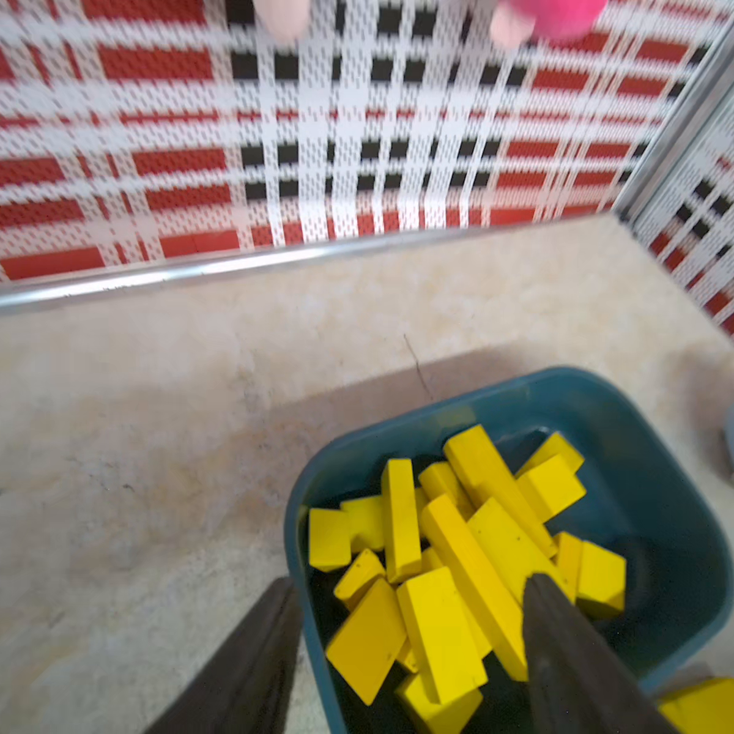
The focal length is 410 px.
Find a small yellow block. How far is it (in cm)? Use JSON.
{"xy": [363, 648], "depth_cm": 19.6}
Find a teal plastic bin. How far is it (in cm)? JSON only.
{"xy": [641, 513], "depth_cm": 29.8}
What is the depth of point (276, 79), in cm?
32.1
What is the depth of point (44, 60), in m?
0.256
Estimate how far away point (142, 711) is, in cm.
20.5
